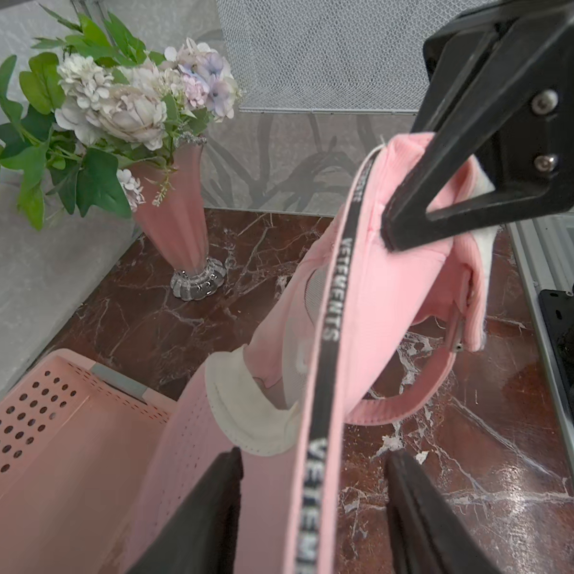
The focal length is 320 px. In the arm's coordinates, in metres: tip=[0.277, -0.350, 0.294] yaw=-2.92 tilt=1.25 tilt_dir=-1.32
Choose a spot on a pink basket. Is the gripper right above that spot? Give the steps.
Pink basket: at (23, 503)
Spot straight below the gripper: (313, 467)
Gap right in the image ~ -0.341 m
Gap up in the image ~ 0.059 m (measured parallel to the ground, though from here the point appears below the landing spot)
Image right, in the arm's axes = (cos(yaw), sin(yaw)) = (cos(-2.92), sin(-2.92)) = (-0.976, -0.220)
Image up, in the arm's axes = (-sin(yaw), cos(yaw)) = (0.220, -0.976)
Move = gap right * image right + gap up * image up = -0.341 * (-0.976, -0.220) + 0.059 * (0.220, -0.976) = (0.346, 0.017) m
Goal = tip + move = (0.277, -0.350) + (0.346, 0.017) = (0.623, -0.333) m
Length of the move = sqrt(0.346**2 + 0.017**2) = 0.346 m
Lined up (within 0.02 m)? 0.346 >= 0.02, so no
